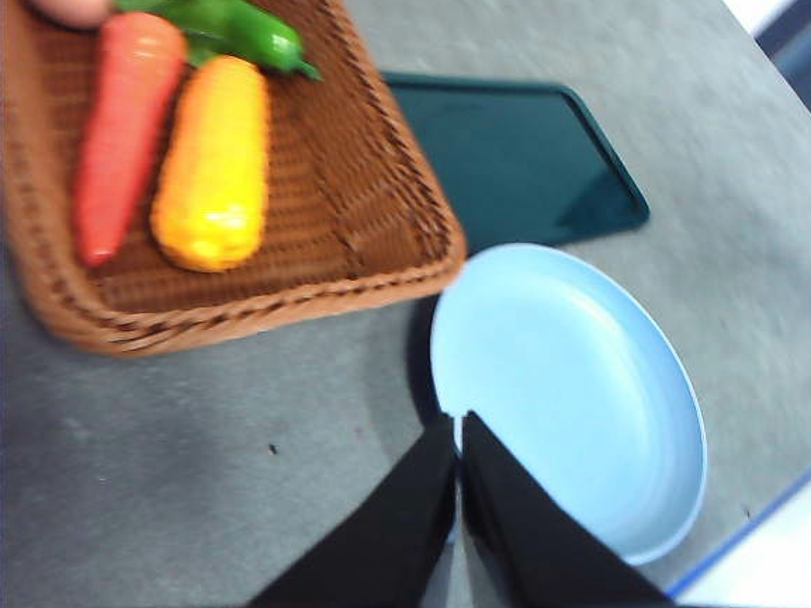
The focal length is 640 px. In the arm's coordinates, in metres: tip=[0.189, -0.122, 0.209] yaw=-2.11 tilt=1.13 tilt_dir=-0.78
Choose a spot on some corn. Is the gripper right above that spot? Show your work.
Corn: at (210, 205)
Going straight down, the gripper lands: below the picture
Error right in the picture ≈ -0.062 m
Error up in the picture ≈ 0.153 m
Picture right, in the arm's axes = (cos(yaw), sin(yaw)) = (cos(-2.11), sin(-2.11)) = (-0.513, -0.858)
Picture up, in the arm's axes = (-sin(yaw), cos(yaw)) = (0.858, -0.513)
Move = error right × picture right + error up × picture up = -0.062 × (-0.513, -0.858) + 0.153 × (0.858, -0.513) = (0.163, -0.025) m
New position = tip + move = (0.189, -0.122) + (0.163, -0.025) = (0.352, -0.147) m
Length of the move = √(0.163² + (-0.025)²) = 0.165 m
Lined up (within 0.02 m)? 0.165 ≥ 0.02, so no
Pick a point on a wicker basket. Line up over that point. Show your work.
Wicker basket: at (361, 233)
Going straight down, the gripper lands: below the picture
Error right in the picture ≈ 0.017 m
Error up in the picture ≈ 0.202 m
Picture right, in the arm's axes = (cos(yaw), sin(yaw)) = (cos(-2.11), sin(-2.11)) = (-0.513, -0.858)
Picture up, in the arm's axes = (-sin(yaw), cos(yaw)) = (0.858, -0.513)
Move = error right × picture right + error up × picture up = 0.017 × (-0.513, -0.858) + 0.202 × (0.858, -0.513) = (0.165, -0.118) m
New position = tip + move = (0.189, -0.122) + (0.165, -0.118) = (0.354, -0.240) m
Length of the move = √(0.165² + (-0.118)²) = 0.203 m
Lined up before the move (within 0.02 m)? 0.203 ≥ 0.02, so no
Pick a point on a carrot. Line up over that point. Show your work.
Carrot: at (141, 47)
Going straight down, the gripper lands: below the picture
Error right in the picture ≈ -0.117 m
Error up in the picture ≈ 0.236 m
Picture right, in the arm's axes = (cos(yaw), sin(yaw)) = (cos(-2.11), sin(-2.11)) = (-0.513, -0.858)
Picture up, in the arm's axes = (-sin(yaw), cos(yaw)) = (0.858, -0.513)
Move = error right × picture right + error up × picture up = -0.117 × (-0.513, -0.858) + 0.236 × (0.858, -0.513) = (0.263, -0.021) m
New position = tip + move = (0.189, -0.122) + (0.263, -0.021) = (0.452, -0.143) m
Length of the move = √(0.263² + (-0.021)²) = 0.264 m
Lined up before the move (within 0.02 m)? 0.264 ≥ 0.02, so no
